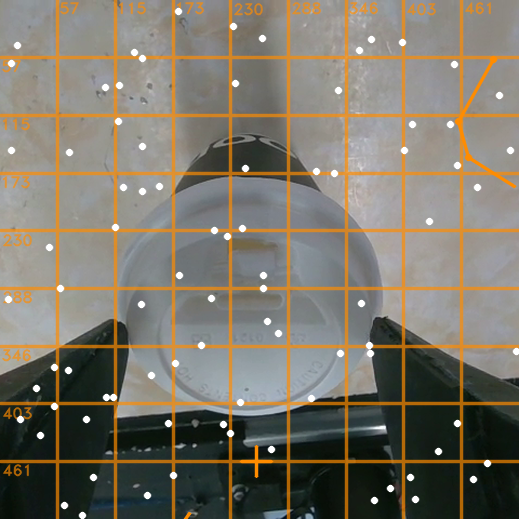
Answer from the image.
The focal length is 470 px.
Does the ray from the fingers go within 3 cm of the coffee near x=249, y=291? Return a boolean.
true
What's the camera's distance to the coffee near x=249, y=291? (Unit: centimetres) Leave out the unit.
14
